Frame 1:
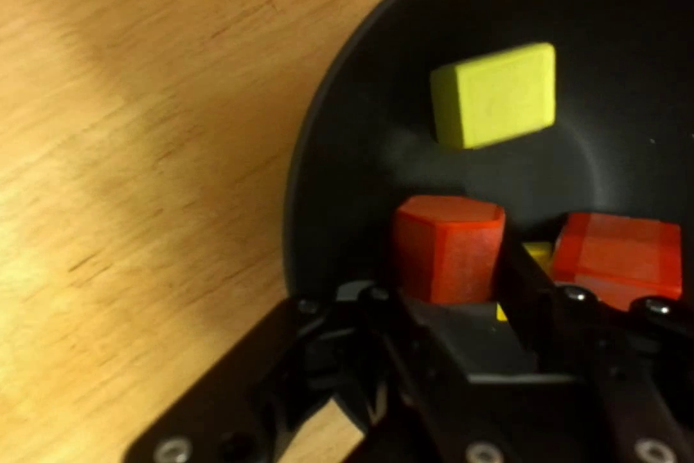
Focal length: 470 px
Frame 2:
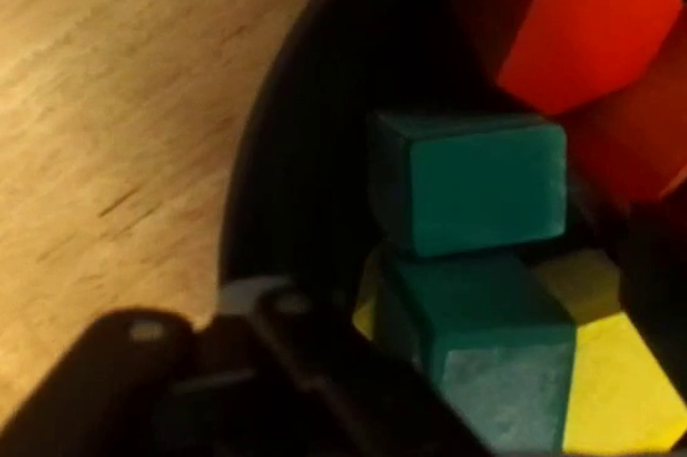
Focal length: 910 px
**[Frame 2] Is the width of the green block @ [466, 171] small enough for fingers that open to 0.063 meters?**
yes

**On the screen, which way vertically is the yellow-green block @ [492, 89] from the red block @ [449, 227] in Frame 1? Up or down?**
up

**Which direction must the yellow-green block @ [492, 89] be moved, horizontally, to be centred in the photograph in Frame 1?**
left

